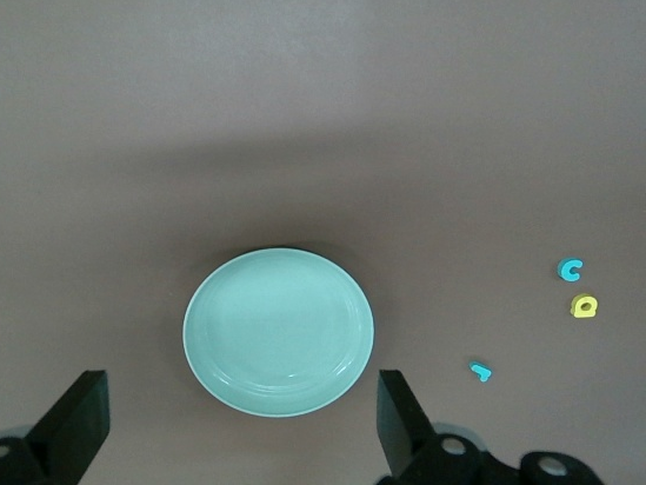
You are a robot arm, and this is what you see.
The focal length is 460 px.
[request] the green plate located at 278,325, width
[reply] I'd say 0.195 m.
